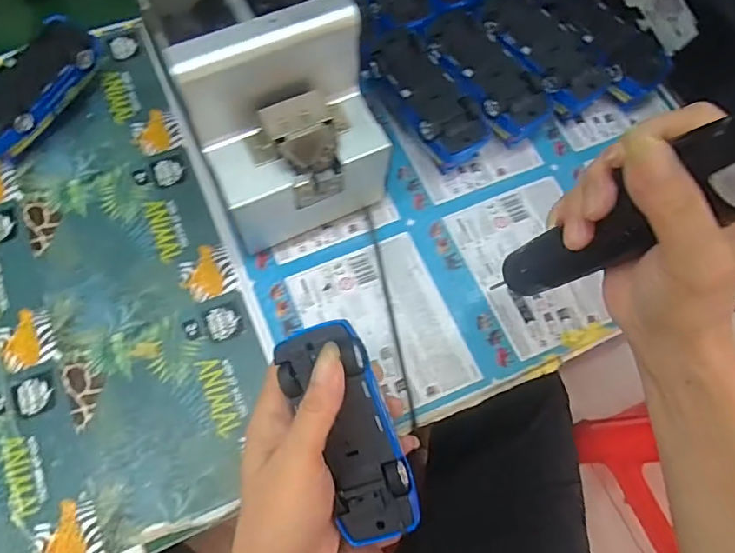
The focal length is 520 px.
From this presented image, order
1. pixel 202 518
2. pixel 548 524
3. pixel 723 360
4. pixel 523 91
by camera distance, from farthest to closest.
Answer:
1. pixel 548 524
2. pixel 523 91
3. pixel 202 518
4. pixel 723 360

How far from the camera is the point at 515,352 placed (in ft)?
1.317

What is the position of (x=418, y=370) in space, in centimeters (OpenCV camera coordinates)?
(3.8, 7.1, 39.3)

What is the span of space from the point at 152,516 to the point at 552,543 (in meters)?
0.384

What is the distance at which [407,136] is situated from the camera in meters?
0.462

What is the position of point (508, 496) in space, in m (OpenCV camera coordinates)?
(0.144, 0.225, 0.534)

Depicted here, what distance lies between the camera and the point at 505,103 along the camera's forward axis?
442 mm

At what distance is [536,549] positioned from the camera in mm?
512

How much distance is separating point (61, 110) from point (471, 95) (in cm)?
34.6

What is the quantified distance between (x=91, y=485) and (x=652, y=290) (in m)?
0.361

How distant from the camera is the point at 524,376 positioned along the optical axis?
15.49 inches

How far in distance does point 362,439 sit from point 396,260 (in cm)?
16.4

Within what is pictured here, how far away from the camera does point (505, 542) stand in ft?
1.697

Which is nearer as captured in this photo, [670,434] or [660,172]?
[660,172]

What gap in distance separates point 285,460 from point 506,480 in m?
0.349

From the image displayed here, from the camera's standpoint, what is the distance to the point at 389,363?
391 millimetres

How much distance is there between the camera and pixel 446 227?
1.437 ft

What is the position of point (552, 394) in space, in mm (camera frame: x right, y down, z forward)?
(210, 134, 595)

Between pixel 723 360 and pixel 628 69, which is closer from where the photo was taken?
pixel 723 360

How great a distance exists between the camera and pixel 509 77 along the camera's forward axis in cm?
45.4

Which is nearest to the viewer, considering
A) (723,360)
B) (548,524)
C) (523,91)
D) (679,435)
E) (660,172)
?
(660,172)

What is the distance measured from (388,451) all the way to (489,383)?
12.1 cm

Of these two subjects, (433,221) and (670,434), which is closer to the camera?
(670,434)
